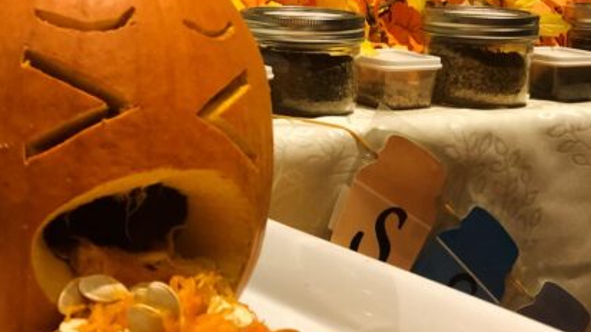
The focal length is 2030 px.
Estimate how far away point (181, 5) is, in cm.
119.3
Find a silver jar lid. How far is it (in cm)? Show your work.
Position in the image: (304, 26)
Edges: (245, 22), (362, 29)
Size in pixels = √((362 - 245)² + (29 - 22)²) = 117 px
Real size ≈ 9.1 cm
Depth = focal length × real size / size in pixels = 2030 × 9.1 / 117 = 157.9 cm
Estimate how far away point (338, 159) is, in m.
1.549
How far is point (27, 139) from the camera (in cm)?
113.9
